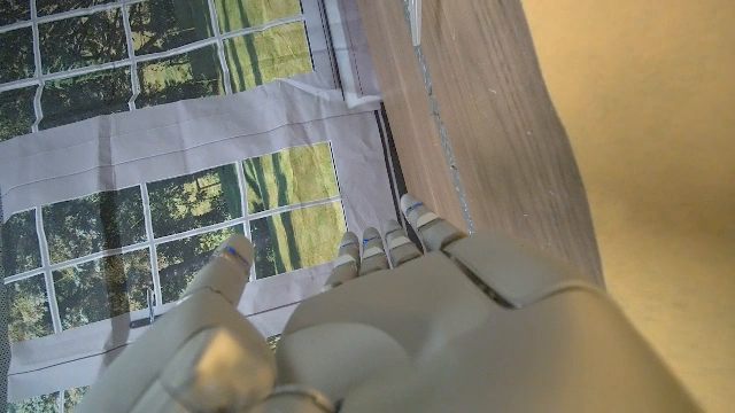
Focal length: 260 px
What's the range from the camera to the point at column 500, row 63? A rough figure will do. It's about 16cm away.
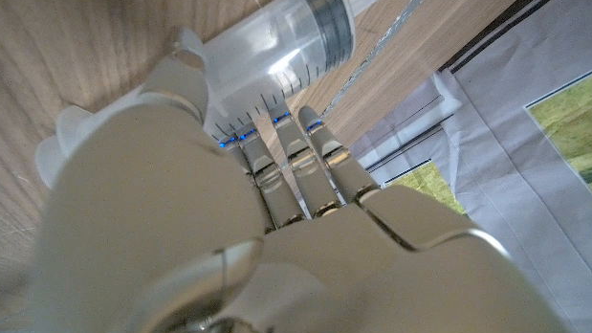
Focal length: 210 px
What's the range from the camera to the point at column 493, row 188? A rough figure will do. It's about 39cm away.
